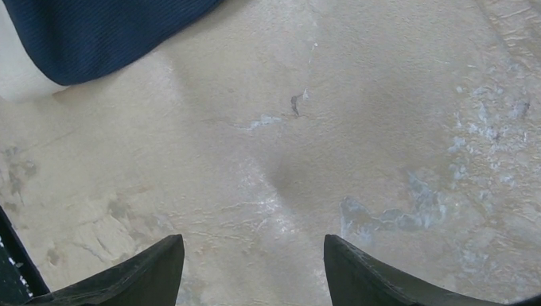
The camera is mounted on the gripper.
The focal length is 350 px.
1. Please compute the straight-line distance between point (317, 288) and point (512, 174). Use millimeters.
123 millimeters
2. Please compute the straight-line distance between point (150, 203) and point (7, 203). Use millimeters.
144 millimeters
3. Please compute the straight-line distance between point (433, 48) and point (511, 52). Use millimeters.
35 millimeters
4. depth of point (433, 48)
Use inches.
7.1 inches
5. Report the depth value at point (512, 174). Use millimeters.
177 millimeters
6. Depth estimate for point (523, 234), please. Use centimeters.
17.8 centimeters
